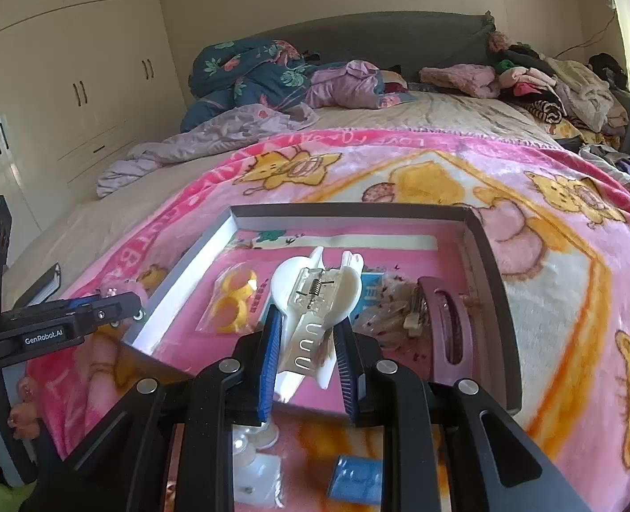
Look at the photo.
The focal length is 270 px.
Of the white clip at (x=316, y=306) and the surface at (x=508, y=363), the one nearer the lens is the white clip at (x=316, y=306).
Of the surface at (x=358, y=369) and the surface at (x=430, y=348), the camera is farther from the surface at (x=430, y=348).
The range from the camera to the surface at (x=421, y=447) is 46 mm.
